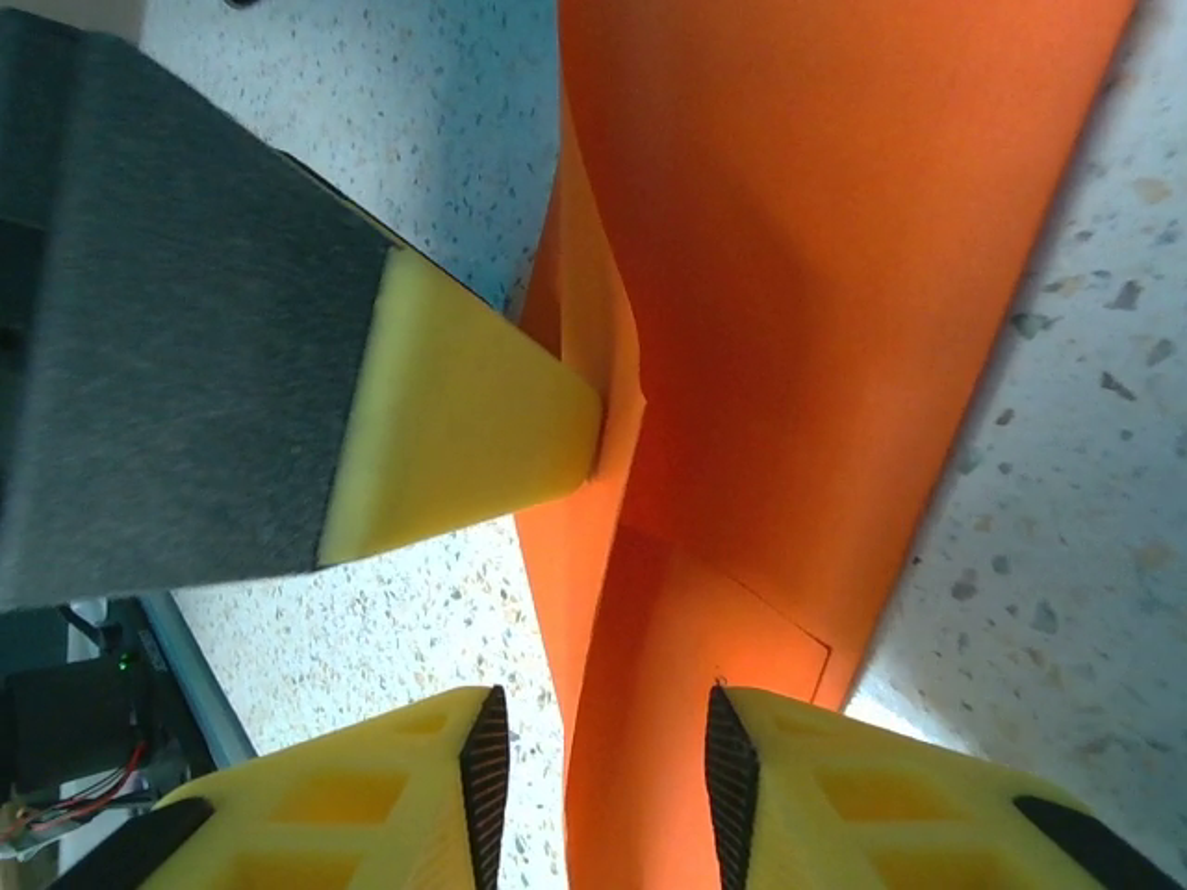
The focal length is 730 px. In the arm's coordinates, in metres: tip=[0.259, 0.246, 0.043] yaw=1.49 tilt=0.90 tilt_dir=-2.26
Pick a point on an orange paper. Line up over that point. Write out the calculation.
Orange paper: pixel (805, 186)
Where the gripper would land: (761, 666)
Offset right in the picture ~ 0.010 m
Offset up in the picture ~ 0.074 m
Picture right, in the arm's axes = (cos(yaw), sin(yaw)) = (cos(1.49), sin(1.49)) = (0.081, 0.997)
Picture up, in the arm's axes = (-sin(yaw), cos(yaw)) = (-0.997, 0.081)
Move = offset right * picture right + offset up * picture up = 0.010 * (0.081, 0.997) + 0.074 * (-0.997, 0.081) = (-0.073, 0.016) m
New position = tip + move = (0.259, 0.246) + (-0.073, 0.016) = (0.186, 0.262) m
Distance to move = sqrt((-0.073)**2 + 0.016**2) = 0.075 m
Lined up before the move (within 0.02 m)? 0.075 >= 0.02, so no
